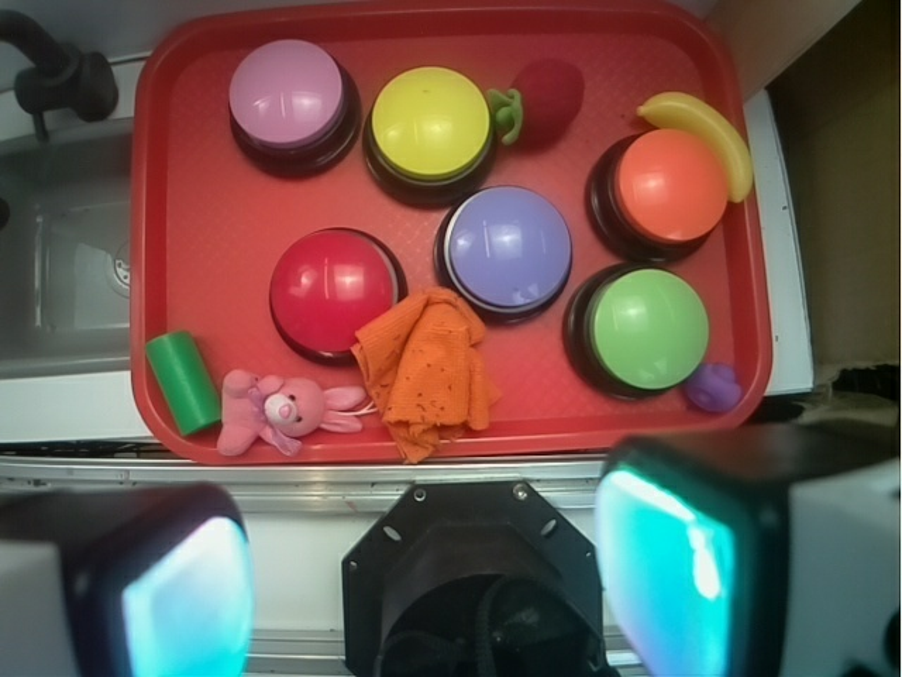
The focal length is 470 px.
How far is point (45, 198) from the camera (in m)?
0.313
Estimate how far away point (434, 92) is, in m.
0.276
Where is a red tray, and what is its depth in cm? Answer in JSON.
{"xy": [190, 270], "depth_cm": 30.3}
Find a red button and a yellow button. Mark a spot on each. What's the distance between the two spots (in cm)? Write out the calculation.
Red button: at (331, 287), depth ≈ 27.2 cm
Yellow button: at (427, 126), depth ≈ 27.4 cm
Gap across the image ≈ 11.1 cm
Depth gap = 27.4 − 27.2 = 0.2 cm
Straight-line distance = √(gap across the image² + depth gap²) = √(11.1² + 0.2²) = 11.1 cm
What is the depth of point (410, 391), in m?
0.263
